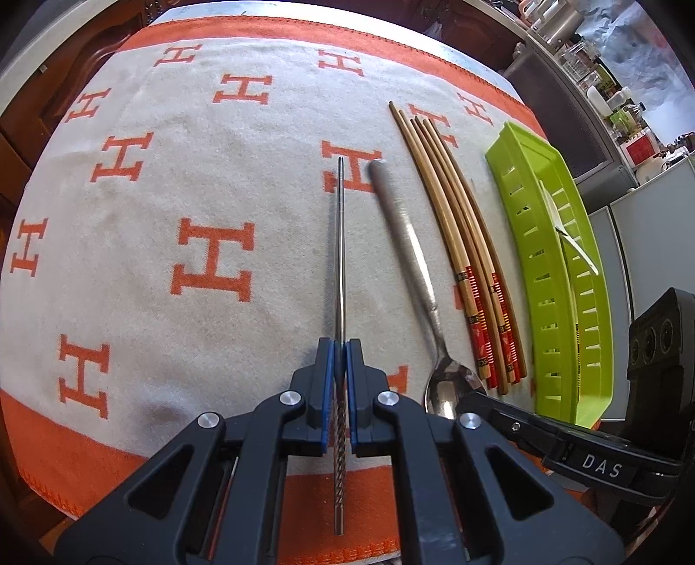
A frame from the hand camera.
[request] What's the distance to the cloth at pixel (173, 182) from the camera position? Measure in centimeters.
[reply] approx. 13.7 centimeters
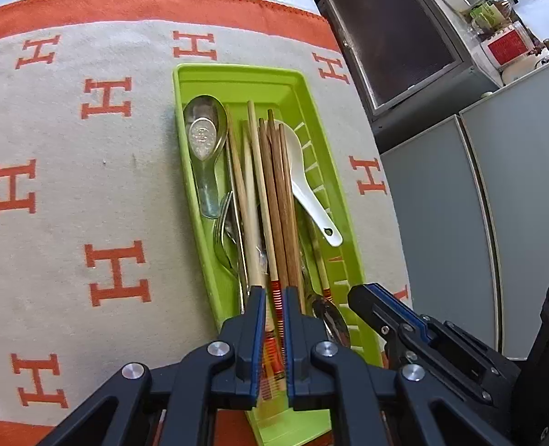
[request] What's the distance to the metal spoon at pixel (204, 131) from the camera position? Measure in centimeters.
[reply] approx. 21.6 centimeters
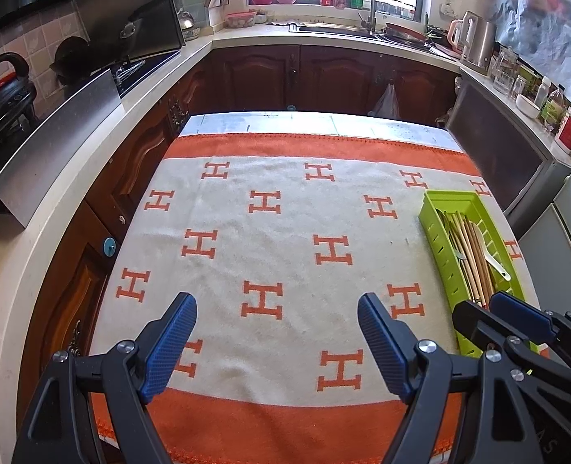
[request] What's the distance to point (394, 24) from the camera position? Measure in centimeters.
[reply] approx. 81.6 centimeters
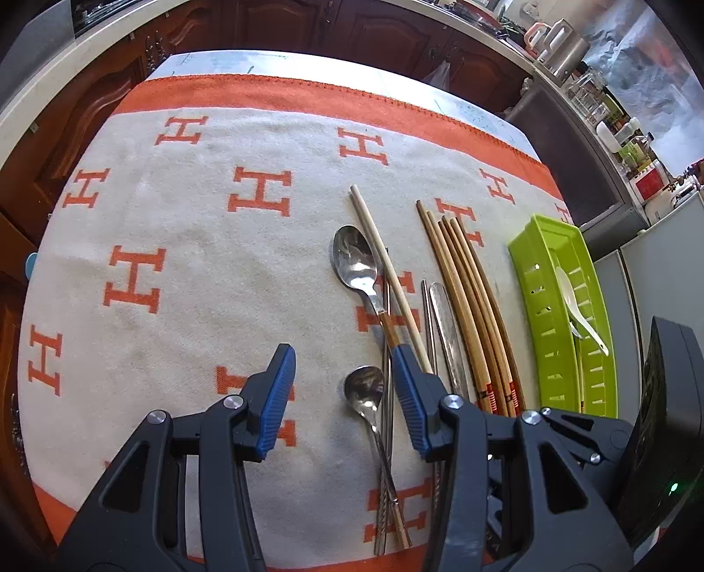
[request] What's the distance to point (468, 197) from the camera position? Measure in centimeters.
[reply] approx. 24.8 centimeters
